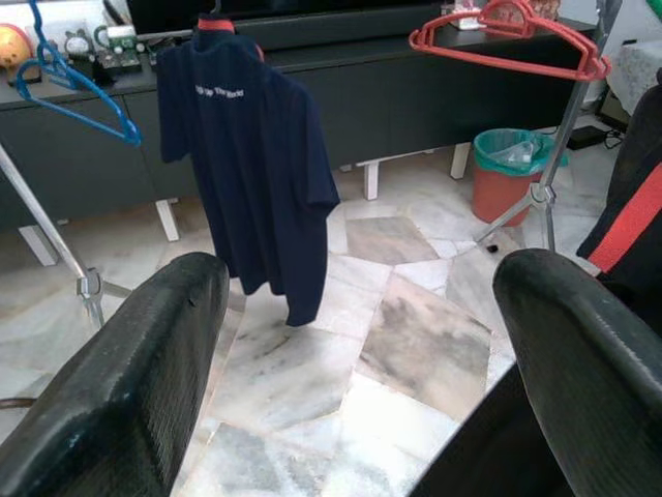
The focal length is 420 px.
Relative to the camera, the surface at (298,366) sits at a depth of 40.9 inches.
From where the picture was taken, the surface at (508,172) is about 50.4 inches away.
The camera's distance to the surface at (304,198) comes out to 26.9 inches.
